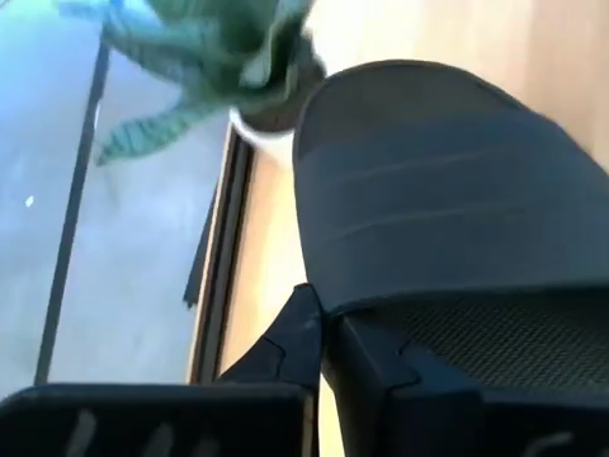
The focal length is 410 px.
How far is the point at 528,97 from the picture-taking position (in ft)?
1.105

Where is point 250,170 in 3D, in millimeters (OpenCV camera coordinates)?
(-55, -58, 412)

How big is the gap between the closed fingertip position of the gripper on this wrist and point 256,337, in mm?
287

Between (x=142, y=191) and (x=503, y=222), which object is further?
(x=142, y=191)

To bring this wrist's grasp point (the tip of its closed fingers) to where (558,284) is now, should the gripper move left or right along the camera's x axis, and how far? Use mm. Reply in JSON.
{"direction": "right", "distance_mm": 52}

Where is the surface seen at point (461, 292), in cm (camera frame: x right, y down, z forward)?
(3.5, 1.4, 9.3)

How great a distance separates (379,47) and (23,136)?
2.032 meters

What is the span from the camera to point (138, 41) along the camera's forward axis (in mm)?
240

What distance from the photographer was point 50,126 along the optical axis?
179.8 centimetres

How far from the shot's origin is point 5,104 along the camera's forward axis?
192.9 cm

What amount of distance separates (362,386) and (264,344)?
0.059 feet

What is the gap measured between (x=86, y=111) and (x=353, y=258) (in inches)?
77.46

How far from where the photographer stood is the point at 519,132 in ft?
0.430

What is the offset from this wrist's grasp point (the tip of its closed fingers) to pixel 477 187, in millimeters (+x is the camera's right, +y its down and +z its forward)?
(42, -31, 4)

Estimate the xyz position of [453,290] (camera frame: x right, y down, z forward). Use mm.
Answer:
(33, 14, 92)

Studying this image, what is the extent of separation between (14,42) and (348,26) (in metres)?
2.294

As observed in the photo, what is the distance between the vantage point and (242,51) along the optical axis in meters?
0.239

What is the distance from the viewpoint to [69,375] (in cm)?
152.8

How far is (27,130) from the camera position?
1848 mm

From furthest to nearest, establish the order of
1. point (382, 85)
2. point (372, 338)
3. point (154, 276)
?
point (154, 276) → point (382, 85) → point (372, 338)

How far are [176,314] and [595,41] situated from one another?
1347 mm

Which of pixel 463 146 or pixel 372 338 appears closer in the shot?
pixel 372 338

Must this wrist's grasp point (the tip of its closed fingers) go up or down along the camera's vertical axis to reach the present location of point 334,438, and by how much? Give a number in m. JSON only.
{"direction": "down", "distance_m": 0.157}

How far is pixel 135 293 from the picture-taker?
1.485 m

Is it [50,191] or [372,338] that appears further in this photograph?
[50,191]

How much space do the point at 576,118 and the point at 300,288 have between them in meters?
0.320

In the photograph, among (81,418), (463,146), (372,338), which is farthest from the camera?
(463,146)
